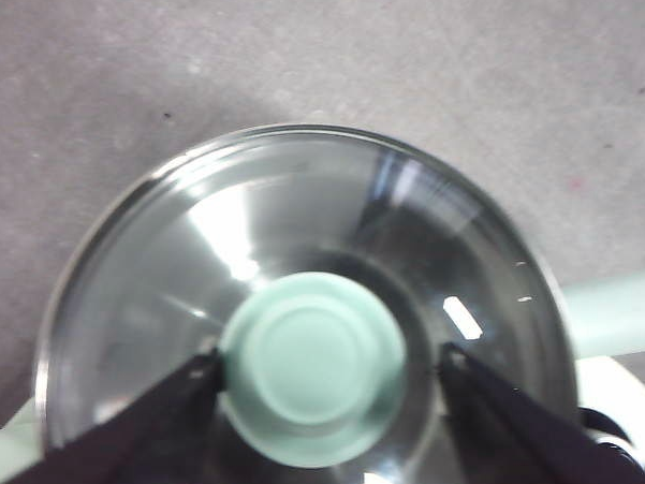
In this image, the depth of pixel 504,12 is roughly 13.8 in.
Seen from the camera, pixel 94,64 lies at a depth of 13.2 in.
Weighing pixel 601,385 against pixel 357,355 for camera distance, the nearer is pixel 357,355.
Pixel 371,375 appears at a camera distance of 4.4 in.
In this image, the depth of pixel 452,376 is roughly 4.2 in.
